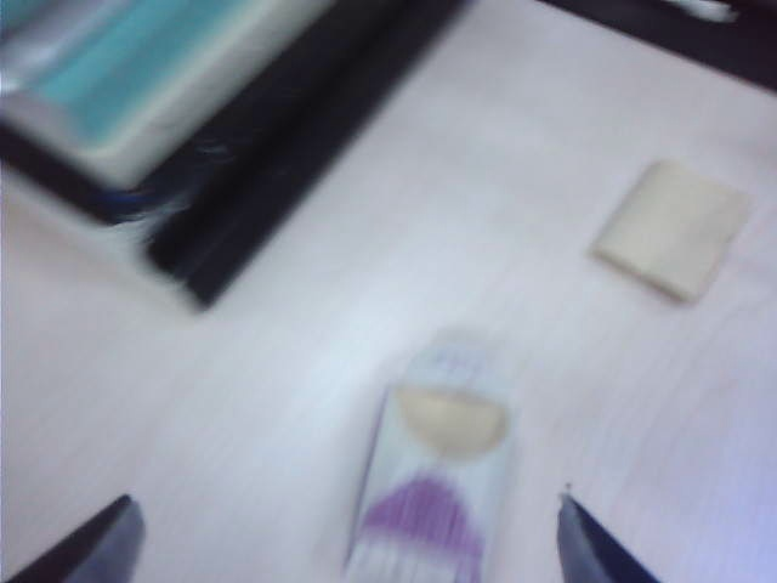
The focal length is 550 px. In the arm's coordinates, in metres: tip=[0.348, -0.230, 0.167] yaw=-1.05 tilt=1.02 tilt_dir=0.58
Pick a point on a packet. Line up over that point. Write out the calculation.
Packet: at (674, 226)
Spot straight below the gripper: (398, 559)
Offset right in the image ≈ 0.134 m
Offset up in the image ≈ 0.154 m
Image right, in the arm's axes = (cos(yaw), sin(yaw)) = (cos(-1.05), sin(-1.05)) = (0.498, -0.867)
Image up, in the arm's axes = (-sin(yaw), cos(yaw)) = (0.867, 0.498)
Move = offset right · image right + offset up · image up = 0.134 · (0.498, -0.867) + 0.154 · (0.867, 0.498) = (0.200, -0.039) m
Target = tip + move = (0.348, -0.230) + (0.200, -0.039) = (0.548, -0.269) m
Length of the move = √(0.200² + (-0.039)²) = 0.204 m
Lined up before moving (within 0.02 m)? 0.204 ≥ 0.02, so no
